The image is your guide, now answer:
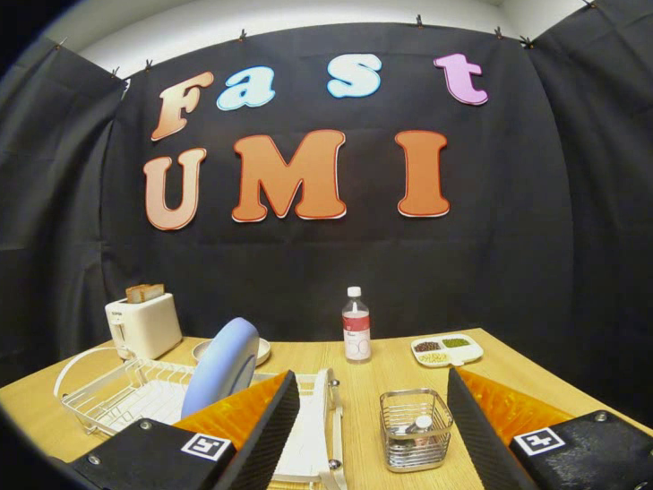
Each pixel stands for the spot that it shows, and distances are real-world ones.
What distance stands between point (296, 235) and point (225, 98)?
2.134 ft

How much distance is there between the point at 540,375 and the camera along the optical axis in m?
0.37

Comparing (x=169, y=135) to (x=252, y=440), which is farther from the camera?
(x=169, y=135)

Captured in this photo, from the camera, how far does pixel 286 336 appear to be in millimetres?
855

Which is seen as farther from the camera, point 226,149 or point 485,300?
point 226,149

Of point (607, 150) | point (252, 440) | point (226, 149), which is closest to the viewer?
point (252, 440)

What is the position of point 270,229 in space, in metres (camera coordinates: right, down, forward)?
(-0.169, -0.052, 0.862)

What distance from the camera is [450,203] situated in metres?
0.79

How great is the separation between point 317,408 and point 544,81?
124.7 cm

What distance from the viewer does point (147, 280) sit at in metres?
0.94

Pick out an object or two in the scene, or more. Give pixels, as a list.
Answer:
- white wire dish rack (133, 391)
- small wire basket (416, 429)
- pale blue round plate (222, 365)

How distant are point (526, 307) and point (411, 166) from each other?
0.61 metres

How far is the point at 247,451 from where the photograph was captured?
71mm

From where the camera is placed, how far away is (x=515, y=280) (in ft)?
2.42

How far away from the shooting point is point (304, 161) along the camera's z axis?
848 millimetres

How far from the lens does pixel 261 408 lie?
107mm

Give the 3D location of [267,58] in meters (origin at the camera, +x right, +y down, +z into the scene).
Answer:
(-0.258, -0.806, 0.882)

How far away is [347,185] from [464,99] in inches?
20.81
